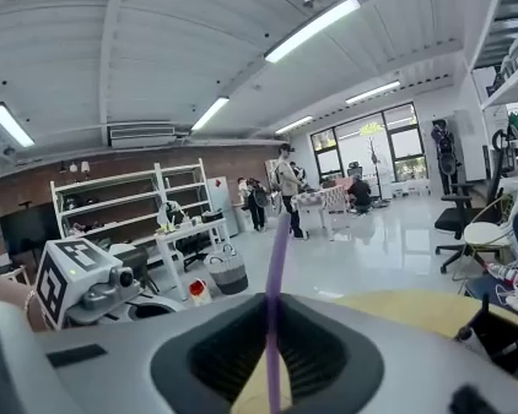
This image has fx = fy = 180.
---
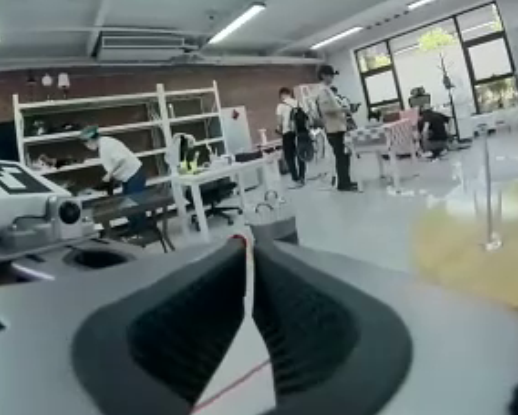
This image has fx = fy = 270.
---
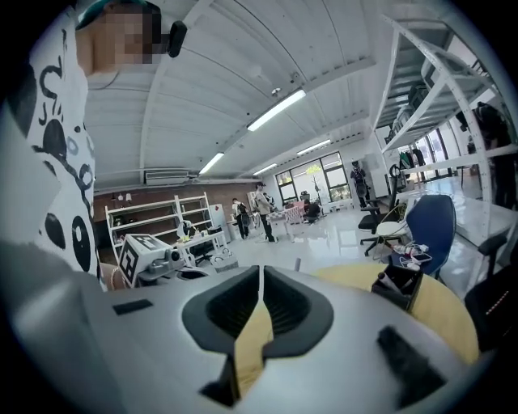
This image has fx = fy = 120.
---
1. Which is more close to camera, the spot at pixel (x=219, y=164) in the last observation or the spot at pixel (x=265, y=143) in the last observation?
the spot at pixel (x=265, y=143) in the last observation
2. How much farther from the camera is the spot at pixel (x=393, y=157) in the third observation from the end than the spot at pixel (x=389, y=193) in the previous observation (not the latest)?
1.02 metres
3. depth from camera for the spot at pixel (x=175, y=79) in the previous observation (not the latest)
4.35 metres
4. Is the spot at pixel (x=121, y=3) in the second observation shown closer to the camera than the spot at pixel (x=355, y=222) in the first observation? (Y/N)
Y
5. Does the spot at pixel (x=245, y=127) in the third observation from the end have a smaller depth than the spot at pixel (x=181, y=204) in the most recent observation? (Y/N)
N
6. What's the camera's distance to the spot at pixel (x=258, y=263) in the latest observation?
2.39 metres
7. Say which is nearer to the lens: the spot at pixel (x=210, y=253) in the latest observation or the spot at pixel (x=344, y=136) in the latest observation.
the spot at pixel (x=210, y=253) in the latest observation
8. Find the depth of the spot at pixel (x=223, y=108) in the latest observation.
1.86 metres
